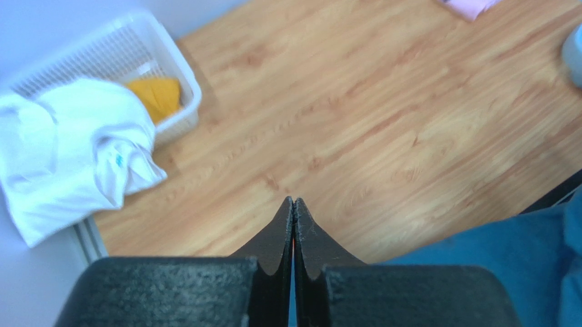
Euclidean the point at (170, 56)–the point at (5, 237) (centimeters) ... 40
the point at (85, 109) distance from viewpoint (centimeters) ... 55
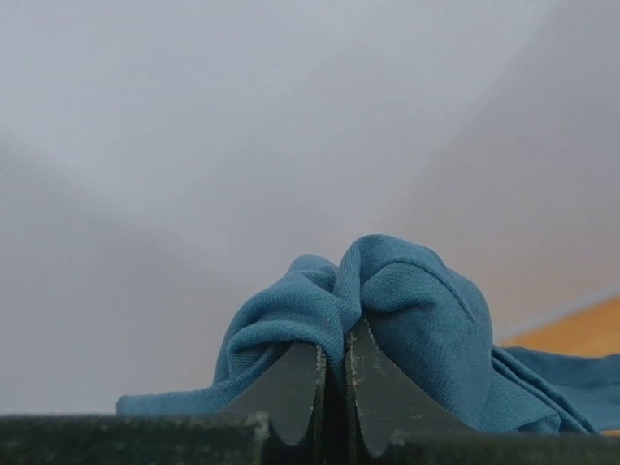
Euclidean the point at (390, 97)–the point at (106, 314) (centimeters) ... 39
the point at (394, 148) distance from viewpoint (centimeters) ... 60
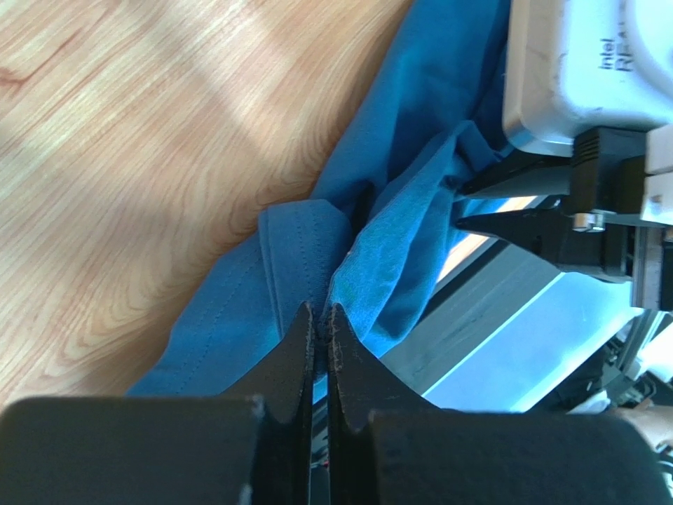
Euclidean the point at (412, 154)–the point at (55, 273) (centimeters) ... 15
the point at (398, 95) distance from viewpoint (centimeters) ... 18
